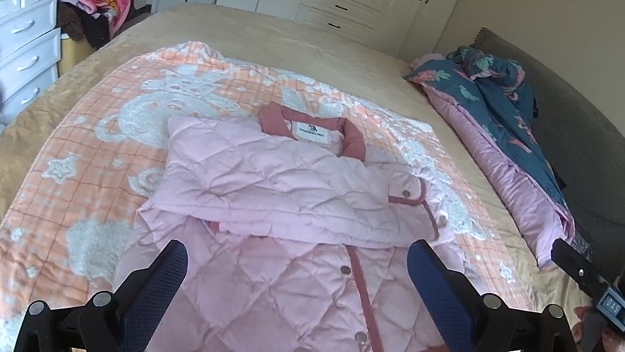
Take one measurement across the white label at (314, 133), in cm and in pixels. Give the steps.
True span: about 7.6 cm
Edge pixels: (295, 128), (329, 137)
Span in the image = sqrt((329 - 295)^2 + (137 - 128)^2) = 35 px
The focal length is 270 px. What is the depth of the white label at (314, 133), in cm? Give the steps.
Distance = focal length * true span / span in the image = 270 * 7.6 / 35 = 58.6 cm
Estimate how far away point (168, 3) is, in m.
2.54
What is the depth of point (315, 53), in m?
1.13
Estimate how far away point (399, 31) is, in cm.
245.8
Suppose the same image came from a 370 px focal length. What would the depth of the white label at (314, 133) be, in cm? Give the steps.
Distance = focal length * true span / span in the image = 370 * 7.6 / 35 = 80.3 cm
